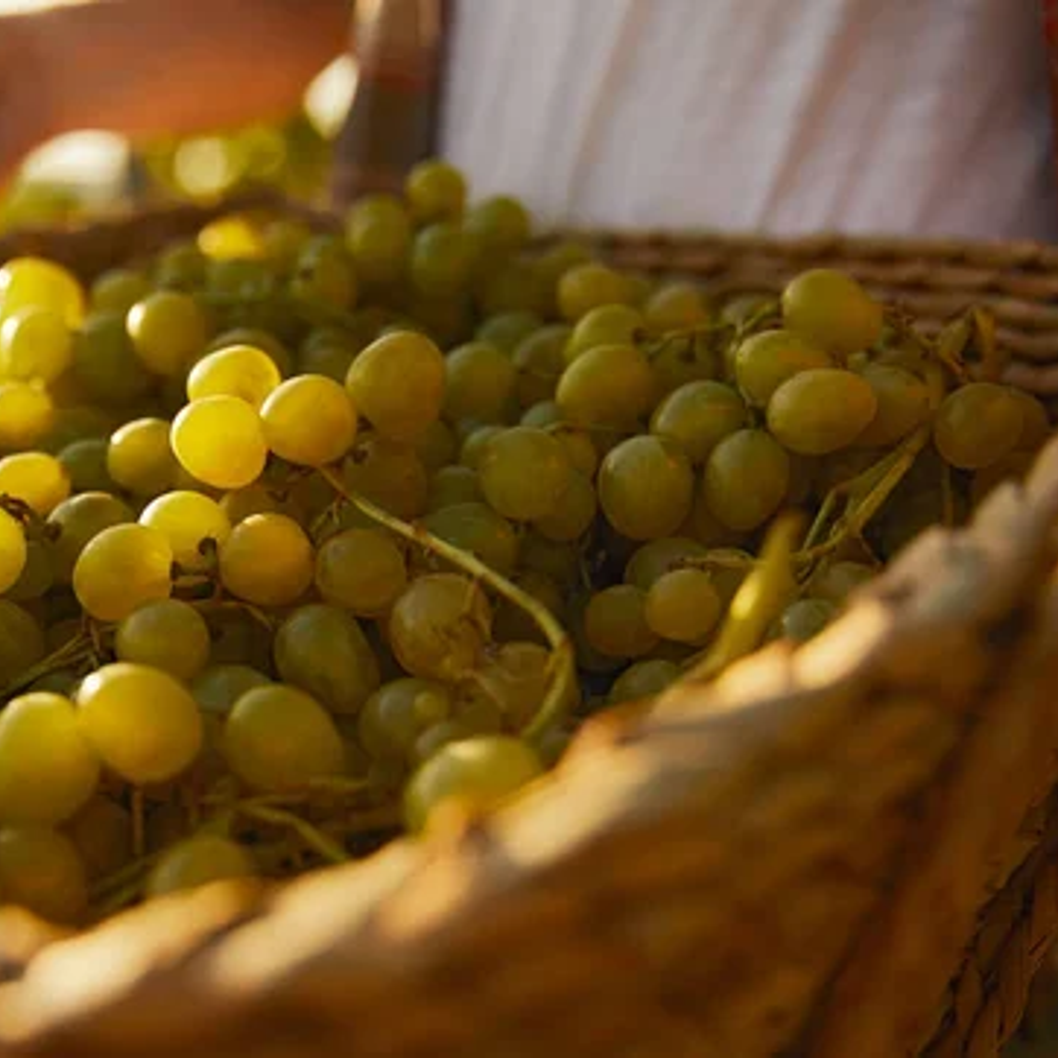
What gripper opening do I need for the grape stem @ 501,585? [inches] I'd put it at 0.1 inches.
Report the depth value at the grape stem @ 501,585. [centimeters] Close to 34.3 centimeters.
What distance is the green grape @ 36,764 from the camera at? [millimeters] It's 326 millimeters away.
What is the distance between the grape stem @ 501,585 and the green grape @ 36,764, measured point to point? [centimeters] About 8.0 centimeters.
